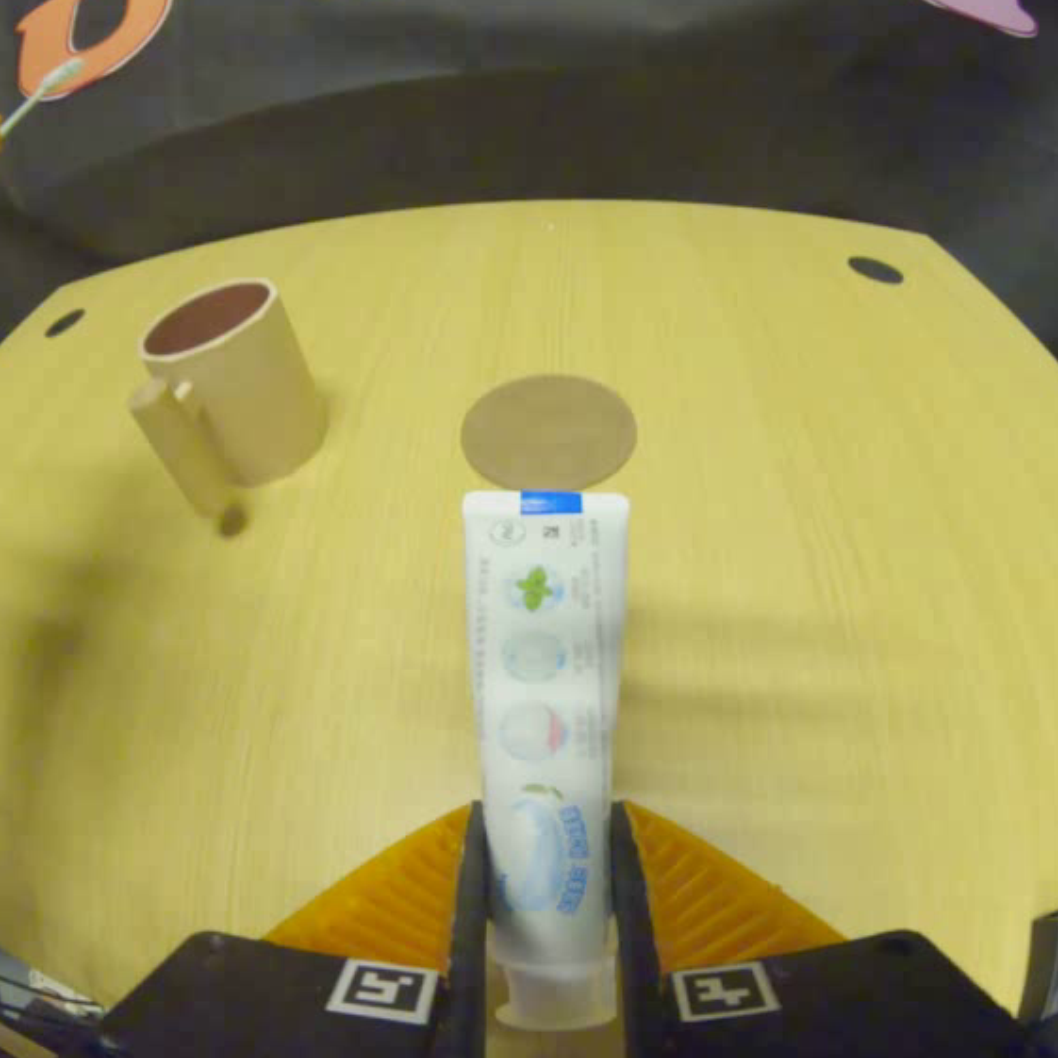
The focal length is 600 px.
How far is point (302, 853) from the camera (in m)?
0.185
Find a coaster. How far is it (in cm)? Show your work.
Pixel: (549, 430)
Opposite edges: (461, 431), (638, 431)
Span in pixels = 638 − 461 = 177 px
Real span ≈ 9.5 cm
Depth = focal length × real span / span in pixels = 600 × 9.5 / 177 = 32.2 cm
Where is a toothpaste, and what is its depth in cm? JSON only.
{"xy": [544, 685], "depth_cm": 11.6}
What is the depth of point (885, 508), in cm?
28.1
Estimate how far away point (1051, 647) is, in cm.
22.6
